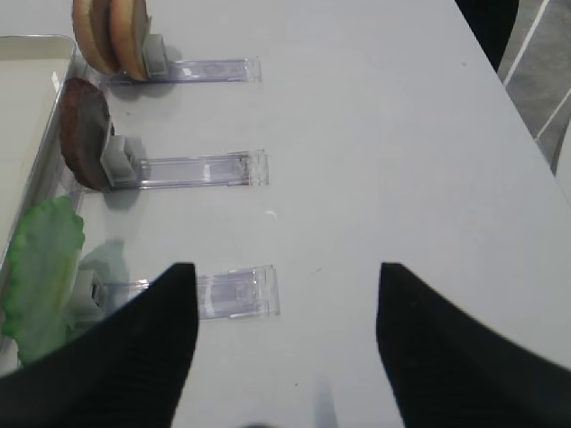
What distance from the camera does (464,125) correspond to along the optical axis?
438 millimetres

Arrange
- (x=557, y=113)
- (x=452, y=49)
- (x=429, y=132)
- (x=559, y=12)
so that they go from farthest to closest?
(x=559, y=12), (x=557, y=113), (x=452, y=49), (x=429, y=132)

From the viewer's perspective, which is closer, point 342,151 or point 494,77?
point 342,151

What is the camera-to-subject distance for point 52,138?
1.241 ft

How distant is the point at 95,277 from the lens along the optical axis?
28.1 centimetres

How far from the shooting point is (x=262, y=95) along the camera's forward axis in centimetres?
44.7

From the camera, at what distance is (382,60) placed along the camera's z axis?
1.619ft

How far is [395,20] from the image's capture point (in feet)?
1.776

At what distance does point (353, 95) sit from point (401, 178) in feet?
0.386

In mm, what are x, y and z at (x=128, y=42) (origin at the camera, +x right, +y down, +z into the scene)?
(-133, -146, 373)

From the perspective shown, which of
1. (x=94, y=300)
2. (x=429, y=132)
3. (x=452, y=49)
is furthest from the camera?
(x=452, y=49)

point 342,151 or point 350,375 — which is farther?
point 342,151

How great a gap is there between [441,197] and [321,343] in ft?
0.565

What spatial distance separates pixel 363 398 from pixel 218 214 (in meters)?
0.171

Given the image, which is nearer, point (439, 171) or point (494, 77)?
point (439, 171)

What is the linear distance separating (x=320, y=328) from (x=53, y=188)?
236 mm

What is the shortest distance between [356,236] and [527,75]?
178.0 centimetres

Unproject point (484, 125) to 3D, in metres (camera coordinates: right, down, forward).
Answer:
(0.199, -0.089, 0.440)

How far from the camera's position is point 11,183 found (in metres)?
0.353

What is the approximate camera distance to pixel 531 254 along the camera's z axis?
1.156 ft

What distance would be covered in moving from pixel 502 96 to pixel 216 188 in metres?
0.323

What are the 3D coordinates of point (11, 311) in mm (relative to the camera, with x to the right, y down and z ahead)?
(-133, 47, 217)

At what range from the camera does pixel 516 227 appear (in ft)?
1.207
